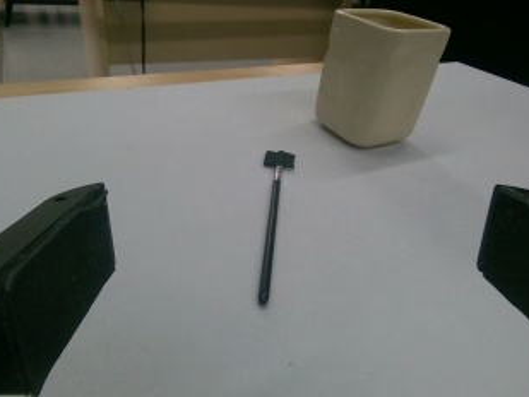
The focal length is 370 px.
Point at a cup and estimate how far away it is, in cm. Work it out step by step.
Position in the image: (379, 76)
Opposite edges: (324, 64), (426, 92)
Apparent size = √((426 − 324)² + (92 − 64)²) = 106 px
Physical size ≈ 9.5 cm
Distance = focal length × physical size / apparent size = 370 × 9.5 / 106 = 33.2 cm
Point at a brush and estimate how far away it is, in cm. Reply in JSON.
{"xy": [271, 221], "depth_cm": 24.4}
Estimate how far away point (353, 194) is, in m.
0.289
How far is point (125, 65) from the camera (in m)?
1.578
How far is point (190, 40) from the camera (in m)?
1.625
